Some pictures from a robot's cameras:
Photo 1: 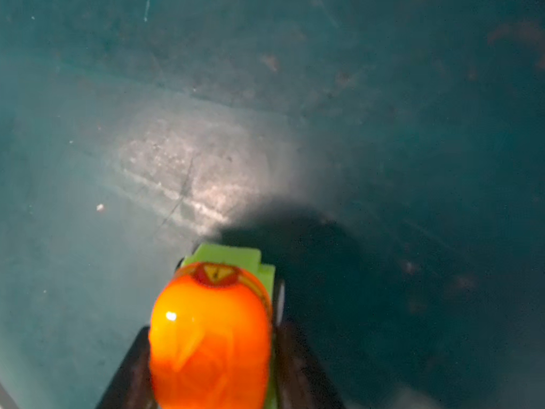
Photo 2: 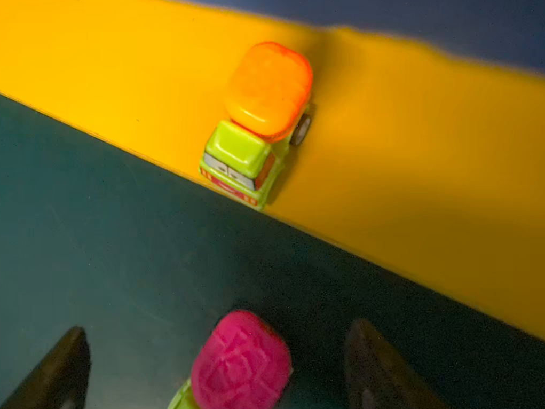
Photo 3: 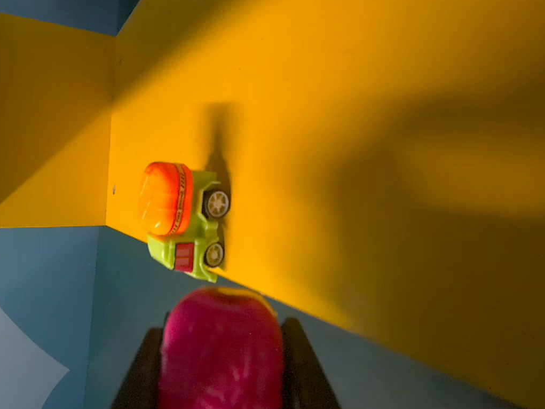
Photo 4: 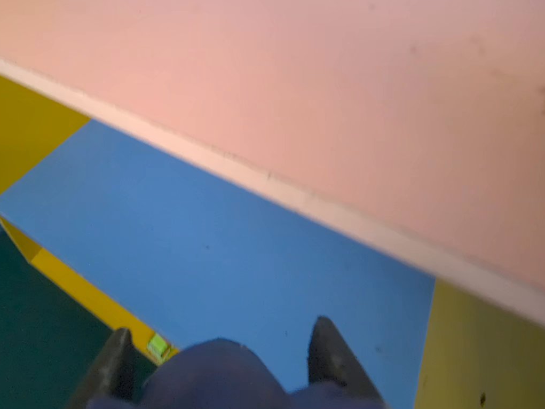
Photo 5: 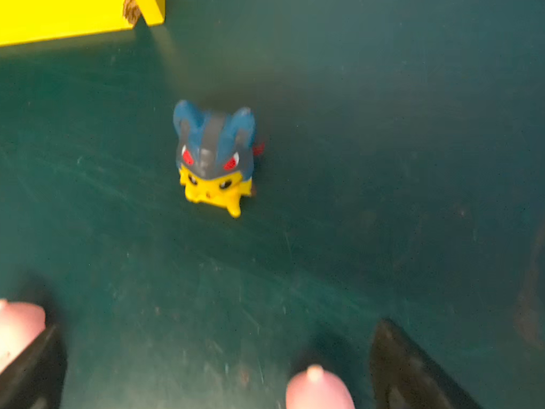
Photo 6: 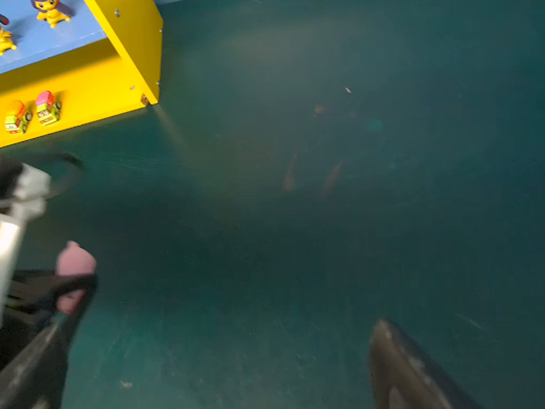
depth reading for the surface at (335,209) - 41 cm
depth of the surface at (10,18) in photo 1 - 11 cm
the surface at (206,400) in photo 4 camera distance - 7 cm
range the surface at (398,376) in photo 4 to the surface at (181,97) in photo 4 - 32 cm
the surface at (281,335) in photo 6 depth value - 37 cm
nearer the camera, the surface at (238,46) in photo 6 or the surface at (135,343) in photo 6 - the surface at (135,343) in photo 6
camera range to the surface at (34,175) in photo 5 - 20 cm
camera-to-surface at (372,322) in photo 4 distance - 39 cm
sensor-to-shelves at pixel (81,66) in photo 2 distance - 17 cm
